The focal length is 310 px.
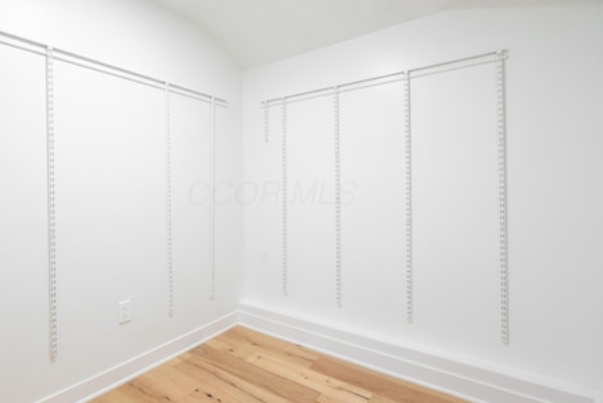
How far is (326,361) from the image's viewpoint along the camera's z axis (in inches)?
84.1

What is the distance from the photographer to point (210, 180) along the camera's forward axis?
2386 mm

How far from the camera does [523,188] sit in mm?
1760

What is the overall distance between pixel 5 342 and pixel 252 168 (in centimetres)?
187

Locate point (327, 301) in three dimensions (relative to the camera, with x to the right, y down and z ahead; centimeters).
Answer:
(17, 74, 237)

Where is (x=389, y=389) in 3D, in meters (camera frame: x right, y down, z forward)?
(0.48, 1.06, 1.87)

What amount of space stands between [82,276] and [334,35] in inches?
86.7

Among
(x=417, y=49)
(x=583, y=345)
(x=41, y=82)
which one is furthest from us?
(x=417, y=49)

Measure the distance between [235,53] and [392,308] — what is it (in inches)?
89.6

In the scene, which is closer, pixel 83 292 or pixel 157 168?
pixel 83 292

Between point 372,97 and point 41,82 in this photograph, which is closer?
point 41,82

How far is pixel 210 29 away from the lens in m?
2.30

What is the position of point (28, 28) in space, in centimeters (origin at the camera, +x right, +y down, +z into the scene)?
(-132, -83, 135)

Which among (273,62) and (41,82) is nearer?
(41,82)

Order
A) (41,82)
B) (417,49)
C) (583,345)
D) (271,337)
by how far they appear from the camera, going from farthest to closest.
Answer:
(271,337), (417,49), (583,345), (41,82)

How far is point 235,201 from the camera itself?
8.69 feet

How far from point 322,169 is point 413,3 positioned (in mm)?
1158

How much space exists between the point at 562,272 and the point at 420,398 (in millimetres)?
969

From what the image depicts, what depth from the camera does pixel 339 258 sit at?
2308 millimetres

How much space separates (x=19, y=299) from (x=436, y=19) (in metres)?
2.69

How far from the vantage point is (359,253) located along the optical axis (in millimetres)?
2233

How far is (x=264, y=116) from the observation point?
2590 mm

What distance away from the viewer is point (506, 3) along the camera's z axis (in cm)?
176
